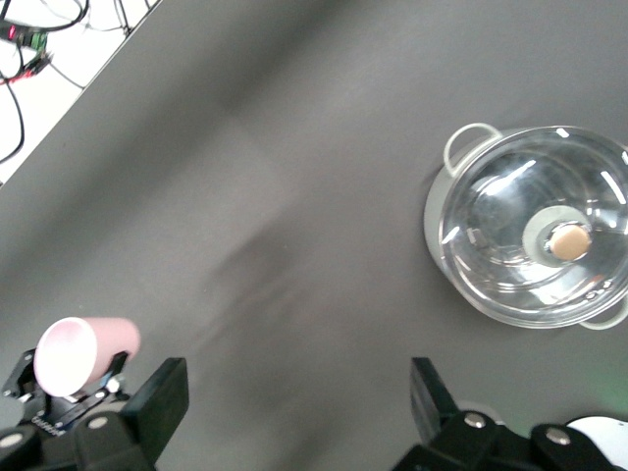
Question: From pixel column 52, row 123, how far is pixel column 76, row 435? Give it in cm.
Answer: My estimate is 69.6cm.

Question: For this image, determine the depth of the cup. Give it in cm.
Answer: Roughly 37.8cm.

